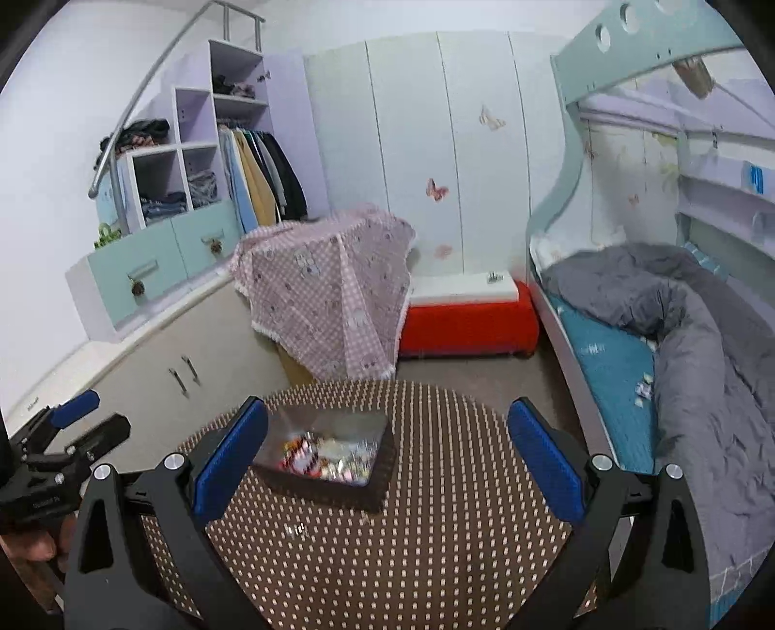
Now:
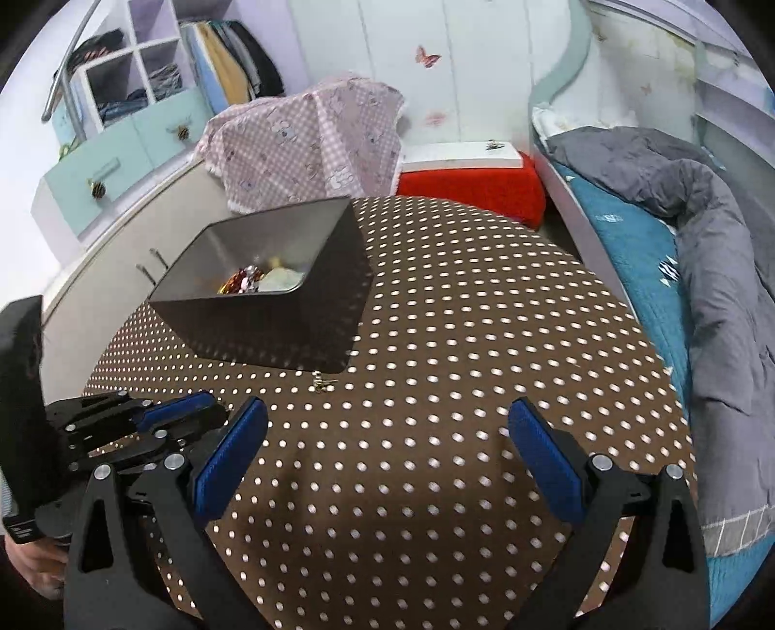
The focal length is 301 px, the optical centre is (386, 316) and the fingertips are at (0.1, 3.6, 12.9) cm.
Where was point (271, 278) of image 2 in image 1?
[327, 448]
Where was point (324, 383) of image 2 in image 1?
[368, 522]
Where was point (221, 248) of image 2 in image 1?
[288, 420]
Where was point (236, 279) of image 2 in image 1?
[298, 441]
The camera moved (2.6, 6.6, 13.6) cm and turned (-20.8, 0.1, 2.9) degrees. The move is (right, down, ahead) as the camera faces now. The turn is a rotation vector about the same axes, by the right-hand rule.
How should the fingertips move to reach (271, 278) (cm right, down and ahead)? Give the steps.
Match in image 1: (327, 448)
Lens distortion: small
Without the rotation = (327, 448) rotated by (20.8, -0.1, -2.9) degrees = (335, 334)
Parallax in x = 335 − 271 = 64 px
Pixels from centre = 335 − 386 = -51 px
Depth = (focal length × move right − pixels from centre × move ahead) / parallax = (301 × 2.6 − (-51) × 13.6) / 64 = (782.6 − (-693.6)) / 64 = 1476.2 / 64 = 23.1 cm
Right of the camera ≈ -9.4 cm
Down from the camera ≈ -3.1 cm
From the fingertips = (right, down, depth) − fingertips = (-9.4, -3.1, 23.1) − (0.1, 3.6, 12.9) = (-9.5, -6.7, 10.2) cm
Between the fingers? no
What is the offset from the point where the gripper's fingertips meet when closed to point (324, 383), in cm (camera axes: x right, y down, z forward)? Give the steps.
Match in image 1: (368, 522)
Lens distortion: significant, but it mostly cancels in the depth
Without the rotation = (368, 522) rotated by (20.8, -0.1, -2.9) degrees = (377, 389)
Parallax in x = 377 − 324 = 53 px
Pixels from centre = 377 − 386 = -9 px
Depth = (focal length × move right − pixels from centre × move ahead) / parallax = (301 × 2.6 − (-9) × 13.6) / 53 = (782.6 − (-122.4)) / 53 = 905 / 53 = 17.1 cm
Right of the camera ≈ -3.6 cm
Down from the camera ≈ 4.0 cm
From the fingertips = (right, down, depth) − fingertips = (-3.6, 4.0, 17.1) − (0.1, 3.6, 12.9) = (-3.7, 0.4, 4.2) cm
Between the fingers? no
